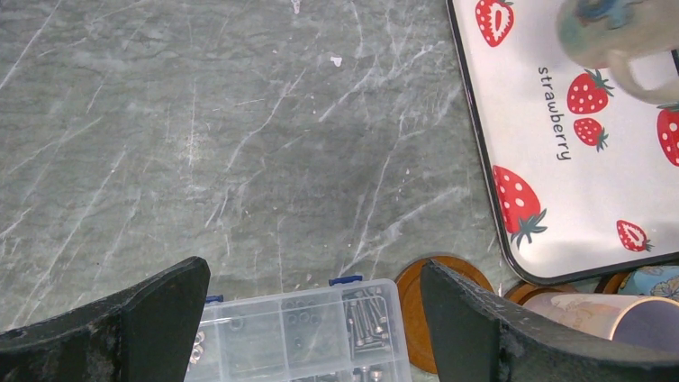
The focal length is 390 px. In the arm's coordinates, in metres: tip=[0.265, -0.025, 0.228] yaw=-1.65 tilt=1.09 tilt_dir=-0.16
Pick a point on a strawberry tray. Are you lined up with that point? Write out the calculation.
Strawberry tray: pixel (594, 157)
Where the gripper would land if lowered vertically: (285, 283)
Gap right in the image: about 0.331 m
Gap up in the image: about 0.140 m
Image right, in the arm's axes = (cos(yaw), sin(yaw)) = (cos(-1.65), sin(-1.65)) = (-0.079, -0.997)
Image up, in the arm's axes = (-sin(yaw), cos(yaw)) = (0.997, -0.079)
Move = gap right * image right + gap up * image up = 0.331 * (-0.079, -0.997) + 0.140 * (0.997, -0.079) = (0.113, -0.341) m
Goal = tip + move = (0.265, -0.025) + (0.113, -0.341) = (0.378, -0.366) m
Length of the move = sqrt(0.113^2 + (-0.341)^2) = 0.359 m
Lined up (within 0.02 m)? 0.359 >= 0.02, so no
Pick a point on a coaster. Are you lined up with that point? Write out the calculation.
Coaster: pixel (409, 292)
Where the gripper would land if lowered vertically: (285, 283)
Gap right in the image: about 0.115 m
Gap up in the image: about -0.007 m
Image right, in the arm's axes = (cos(yaw), sin(yaw)) = (cos(-1.65), sin(-1.65)) = (-0.079, -0.997)
Image up, in the arm's axes = (-sin(yaw), cos(yaw)) = (0.997, -0.079)
Move = gap right * image right + gap up * image up = 0.115 * (-0.079, -0.997) + (-0.007) * (0.997, -0.079) = (-0.016, -0.114) m
Goal = tip + move = (0.265, -0.025) + (-0.016, -0.114) = (0.249, -0.139) m
Length of the move = sqrt((-0.016)^2 + (-0.114)^2) = 0.115 m
Lined up (within 0.02 m)? 0.115 >= 0.02, so no
